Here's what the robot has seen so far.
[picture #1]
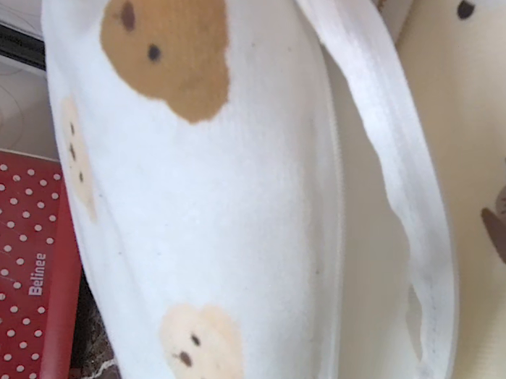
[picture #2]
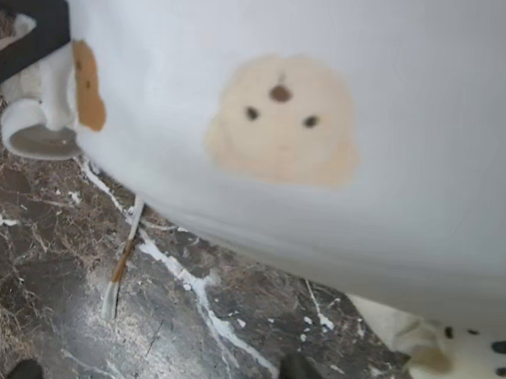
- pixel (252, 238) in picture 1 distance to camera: 120 millimetres
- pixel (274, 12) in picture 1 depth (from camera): 116 millimetres
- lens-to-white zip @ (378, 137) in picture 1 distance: 110 millimetres
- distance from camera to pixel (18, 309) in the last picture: 287 millimetres
